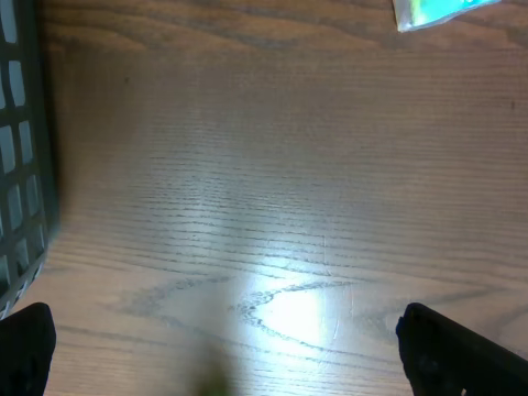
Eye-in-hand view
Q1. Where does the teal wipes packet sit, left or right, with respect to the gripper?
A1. Right!

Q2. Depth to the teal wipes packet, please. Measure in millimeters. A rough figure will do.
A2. 207 mm.

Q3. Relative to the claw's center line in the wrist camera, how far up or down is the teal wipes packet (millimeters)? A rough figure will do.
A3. Roughly 77 mm up.

